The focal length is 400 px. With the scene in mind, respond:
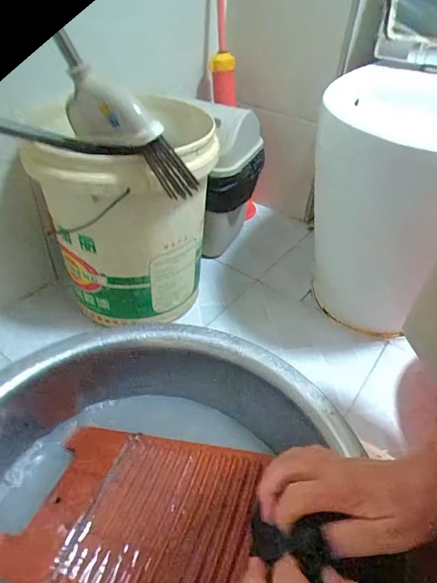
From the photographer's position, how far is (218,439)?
60.0 cm

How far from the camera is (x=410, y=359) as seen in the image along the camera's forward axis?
77.4 cm

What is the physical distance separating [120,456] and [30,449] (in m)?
0.141

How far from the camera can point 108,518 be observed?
0.450m

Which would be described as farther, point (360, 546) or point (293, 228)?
point (293, 228)

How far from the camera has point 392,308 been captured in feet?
3.187

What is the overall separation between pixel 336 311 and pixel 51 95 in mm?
734

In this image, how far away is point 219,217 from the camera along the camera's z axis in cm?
91.5

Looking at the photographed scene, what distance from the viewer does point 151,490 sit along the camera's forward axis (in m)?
0.460

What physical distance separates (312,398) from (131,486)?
24.3cm

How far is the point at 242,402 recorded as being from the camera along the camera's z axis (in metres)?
0.584

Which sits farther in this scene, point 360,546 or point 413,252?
point 413,252

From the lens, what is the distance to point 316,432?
511mm

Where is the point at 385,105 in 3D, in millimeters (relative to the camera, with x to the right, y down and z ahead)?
(330, -367, 799)

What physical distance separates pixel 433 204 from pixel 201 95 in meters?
0.626

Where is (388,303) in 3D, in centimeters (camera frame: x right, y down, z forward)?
(40.6, 2.8, 96.5)

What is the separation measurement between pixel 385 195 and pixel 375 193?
22 mm

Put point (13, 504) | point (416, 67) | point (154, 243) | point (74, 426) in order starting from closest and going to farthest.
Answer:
1. point (13, 504)
2. point (74, 426)
3. point (154, 243)
4. point (416, 67)

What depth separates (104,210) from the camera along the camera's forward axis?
1.965ft

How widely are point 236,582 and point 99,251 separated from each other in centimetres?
49.0

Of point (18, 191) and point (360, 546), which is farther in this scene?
point (18, 191)

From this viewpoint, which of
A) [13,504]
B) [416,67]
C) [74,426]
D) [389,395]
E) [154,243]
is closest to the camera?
[13,504]

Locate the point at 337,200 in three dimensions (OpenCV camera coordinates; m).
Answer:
(0.229, -0.175, 0.781)
